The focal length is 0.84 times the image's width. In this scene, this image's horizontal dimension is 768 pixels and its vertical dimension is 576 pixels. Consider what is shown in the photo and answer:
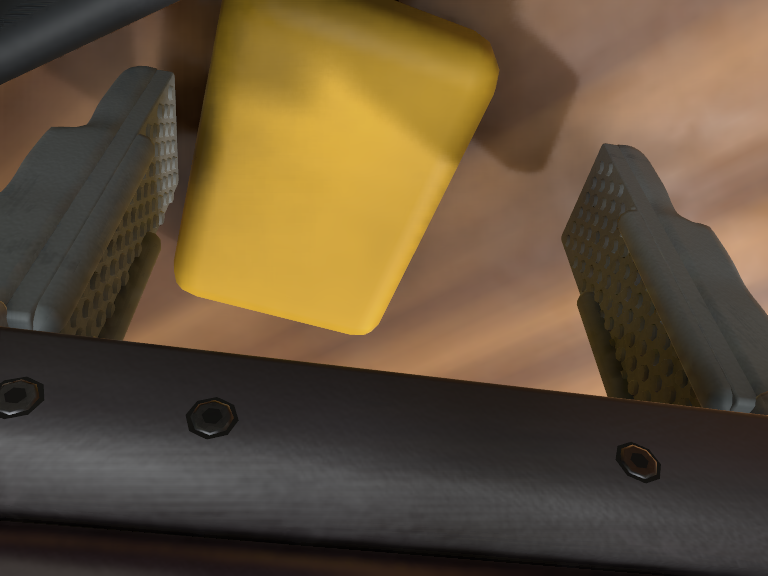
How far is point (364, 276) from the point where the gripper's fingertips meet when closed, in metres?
0.032

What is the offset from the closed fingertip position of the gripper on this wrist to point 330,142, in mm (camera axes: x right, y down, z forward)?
(-12, -3, -9)

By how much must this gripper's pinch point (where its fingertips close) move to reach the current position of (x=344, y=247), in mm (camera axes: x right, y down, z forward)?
(-10, 19, 11)

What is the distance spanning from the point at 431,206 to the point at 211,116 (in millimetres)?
54

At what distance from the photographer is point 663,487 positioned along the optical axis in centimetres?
6.5

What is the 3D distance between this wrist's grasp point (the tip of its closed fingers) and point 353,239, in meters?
0.021

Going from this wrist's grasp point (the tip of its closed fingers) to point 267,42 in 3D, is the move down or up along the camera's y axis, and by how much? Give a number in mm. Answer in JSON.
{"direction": "up", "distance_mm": 19}

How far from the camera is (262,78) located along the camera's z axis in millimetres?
132

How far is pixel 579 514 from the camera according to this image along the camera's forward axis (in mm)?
61

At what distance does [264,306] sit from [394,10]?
83 mm

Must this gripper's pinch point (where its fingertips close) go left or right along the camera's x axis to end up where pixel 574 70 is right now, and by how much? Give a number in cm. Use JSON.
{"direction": "right", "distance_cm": 4.5}

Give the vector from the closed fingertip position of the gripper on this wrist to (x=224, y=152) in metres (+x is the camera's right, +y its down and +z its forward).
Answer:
(-0.036, -0.001, -0.007)

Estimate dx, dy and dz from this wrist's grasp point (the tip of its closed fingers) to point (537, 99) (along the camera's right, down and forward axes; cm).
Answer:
(3.7, -1.7, 0.8)

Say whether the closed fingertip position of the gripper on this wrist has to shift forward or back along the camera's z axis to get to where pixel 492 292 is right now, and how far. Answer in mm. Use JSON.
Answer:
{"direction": "forward", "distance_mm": 50}

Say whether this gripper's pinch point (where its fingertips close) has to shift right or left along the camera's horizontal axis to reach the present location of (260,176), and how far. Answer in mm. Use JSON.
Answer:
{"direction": "left", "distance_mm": 29}

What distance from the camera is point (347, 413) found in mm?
65

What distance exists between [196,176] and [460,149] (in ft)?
0.202

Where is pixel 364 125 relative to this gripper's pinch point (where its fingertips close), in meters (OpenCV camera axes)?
(-0.005, -0.006, -0.011)

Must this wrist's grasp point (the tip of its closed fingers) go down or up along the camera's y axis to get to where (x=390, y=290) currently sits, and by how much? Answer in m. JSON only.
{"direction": "down", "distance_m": 0.030}

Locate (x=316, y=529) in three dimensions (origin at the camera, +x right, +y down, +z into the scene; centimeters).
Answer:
(-0.6, 2.1, 5.5)
